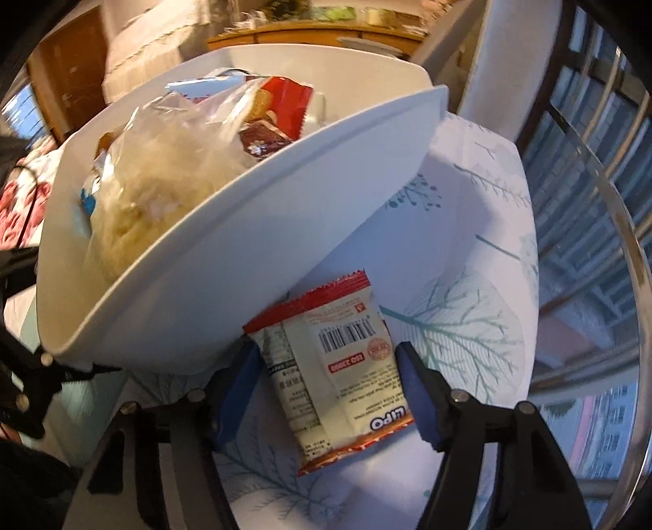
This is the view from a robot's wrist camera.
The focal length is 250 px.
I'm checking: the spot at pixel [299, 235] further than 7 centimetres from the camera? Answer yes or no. Yes
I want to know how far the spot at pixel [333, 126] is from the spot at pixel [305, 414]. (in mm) Around 109 millimetres
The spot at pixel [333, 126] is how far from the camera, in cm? Around 6.4 centimetres
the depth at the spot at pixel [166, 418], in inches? Around 2.5 inches
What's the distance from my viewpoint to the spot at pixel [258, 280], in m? Around 0.095 metres
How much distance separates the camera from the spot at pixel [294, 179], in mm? Around 69 millimetres
